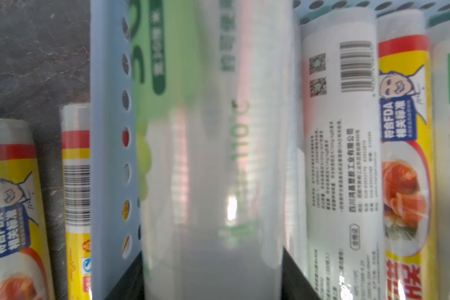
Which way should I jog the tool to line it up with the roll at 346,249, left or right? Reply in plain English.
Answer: From what I can see, right.
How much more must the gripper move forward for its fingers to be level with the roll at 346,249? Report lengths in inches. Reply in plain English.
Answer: 0.4 in.
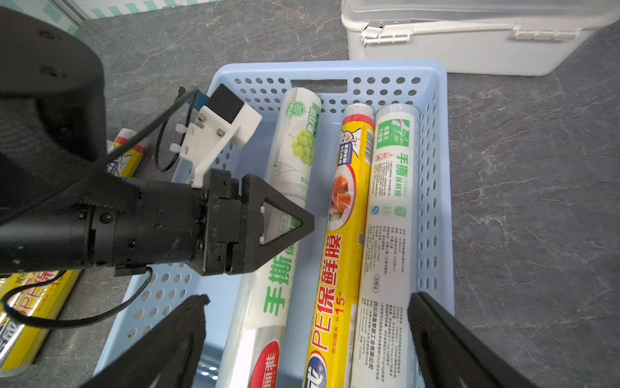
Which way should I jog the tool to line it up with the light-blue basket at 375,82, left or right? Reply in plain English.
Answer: From what I can see, right.
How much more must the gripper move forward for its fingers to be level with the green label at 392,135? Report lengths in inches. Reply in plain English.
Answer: 6.7 in.
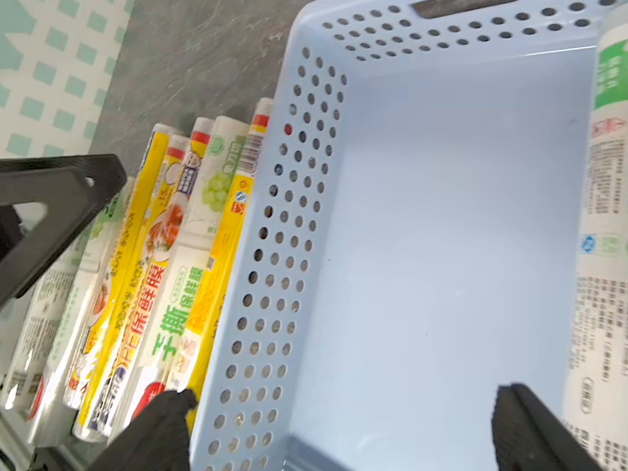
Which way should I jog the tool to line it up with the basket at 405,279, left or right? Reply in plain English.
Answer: From what I can see, right.
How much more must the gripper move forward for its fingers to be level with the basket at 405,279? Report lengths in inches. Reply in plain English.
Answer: 7.3 in.
